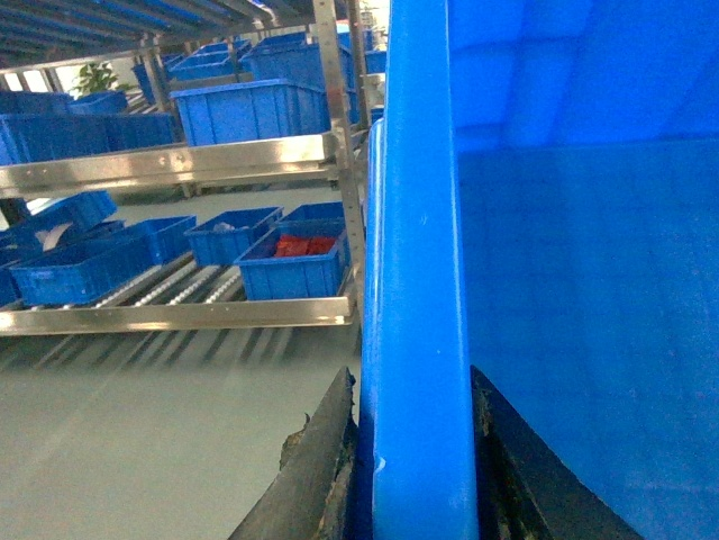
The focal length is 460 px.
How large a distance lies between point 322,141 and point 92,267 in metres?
1.145

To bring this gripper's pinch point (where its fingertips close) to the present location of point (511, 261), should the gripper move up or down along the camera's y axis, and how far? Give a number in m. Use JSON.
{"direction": "up", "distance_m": 0.033}

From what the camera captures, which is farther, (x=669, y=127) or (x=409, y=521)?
(x=669, y=127)

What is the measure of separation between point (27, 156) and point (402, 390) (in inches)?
70.00

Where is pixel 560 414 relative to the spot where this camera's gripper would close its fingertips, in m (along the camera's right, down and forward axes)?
(0.084, 0.043, 0.119)

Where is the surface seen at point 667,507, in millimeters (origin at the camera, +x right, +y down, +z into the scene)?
(132, 101, 200)

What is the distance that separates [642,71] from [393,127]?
7.85 inches

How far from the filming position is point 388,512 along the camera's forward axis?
6.7cm

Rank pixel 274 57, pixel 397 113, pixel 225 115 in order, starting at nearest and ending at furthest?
pixel 397 113
pixel 225 115
pixel 274 57

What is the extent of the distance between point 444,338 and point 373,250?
21 millimetres

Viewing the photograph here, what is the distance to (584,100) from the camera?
0.249 meters

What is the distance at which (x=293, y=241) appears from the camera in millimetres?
1864

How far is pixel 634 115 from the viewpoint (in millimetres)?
255

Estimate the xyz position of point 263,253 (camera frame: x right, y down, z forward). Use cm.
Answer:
(-40.9, -10.1, 176.2)

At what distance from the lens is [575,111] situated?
10.06 inches

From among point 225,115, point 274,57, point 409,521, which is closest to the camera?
point 409,521

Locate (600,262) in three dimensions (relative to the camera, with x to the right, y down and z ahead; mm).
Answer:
(127, -9, 248)

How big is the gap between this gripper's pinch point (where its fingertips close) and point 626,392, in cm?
17.2

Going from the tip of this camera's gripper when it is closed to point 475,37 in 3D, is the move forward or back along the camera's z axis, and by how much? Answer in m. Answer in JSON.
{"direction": "forward", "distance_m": 0.104}

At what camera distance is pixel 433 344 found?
0.251ft

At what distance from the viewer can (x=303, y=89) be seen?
4.616 ft

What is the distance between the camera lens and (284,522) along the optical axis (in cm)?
6.2

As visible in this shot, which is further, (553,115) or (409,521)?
(553,115)

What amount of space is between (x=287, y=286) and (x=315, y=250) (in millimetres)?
307

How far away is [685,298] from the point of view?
0.237 meters

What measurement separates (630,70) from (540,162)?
0.206ft

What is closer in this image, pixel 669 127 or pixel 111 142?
pixel 669 127
